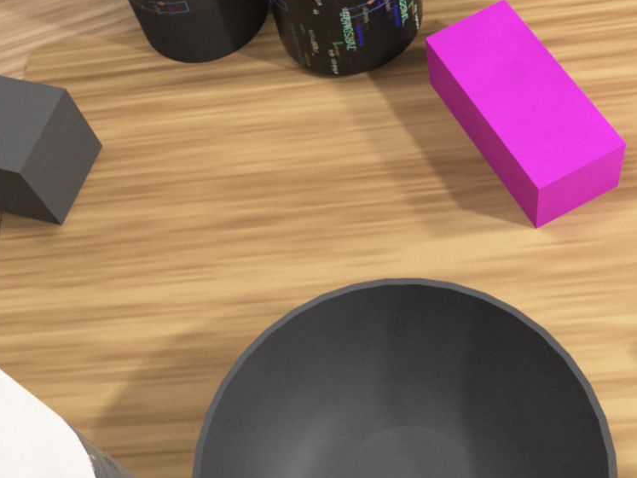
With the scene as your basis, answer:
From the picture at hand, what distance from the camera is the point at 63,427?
269mm

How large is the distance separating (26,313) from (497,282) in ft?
0.772

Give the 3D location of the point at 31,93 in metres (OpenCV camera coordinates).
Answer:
(-0.145, -0.074, 0.486)

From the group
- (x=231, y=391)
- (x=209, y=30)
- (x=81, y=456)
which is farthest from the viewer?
(x=209, y=30)

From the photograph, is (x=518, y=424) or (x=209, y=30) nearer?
(x=518, y=424)

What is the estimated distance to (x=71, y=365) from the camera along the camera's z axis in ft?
1.530

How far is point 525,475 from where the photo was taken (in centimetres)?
39.4

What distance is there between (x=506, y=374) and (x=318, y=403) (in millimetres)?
83

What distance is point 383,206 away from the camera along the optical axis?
0.480 meters

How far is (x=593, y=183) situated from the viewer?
0.448m

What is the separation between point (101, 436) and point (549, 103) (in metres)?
0.261

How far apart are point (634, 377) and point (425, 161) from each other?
0.486 feet

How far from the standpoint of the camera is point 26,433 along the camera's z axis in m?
0.232

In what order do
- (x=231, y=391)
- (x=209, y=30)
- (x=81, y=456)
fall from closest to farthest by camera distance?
(x=81, y=456) < (x=231, y=391) < (x=209, y=30)

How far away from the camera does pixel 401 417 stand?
421mm

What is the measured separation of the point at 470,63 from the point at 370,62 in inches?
2.48

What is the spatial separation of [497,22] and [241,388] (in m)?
0.224

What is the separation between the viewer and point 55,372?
1.528 ft

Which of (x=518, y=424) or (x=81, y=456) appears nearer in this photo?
(x=81, y=456)

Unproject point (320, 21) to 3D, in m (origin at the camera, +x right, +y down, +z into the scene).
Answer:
(0.001, -0.109, 0.481)

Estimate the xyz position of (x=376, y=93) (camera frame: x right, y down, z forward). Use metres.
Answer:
(0.031, -0.078, 0.514)

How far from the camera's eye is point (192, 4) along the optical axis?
0.505 metres
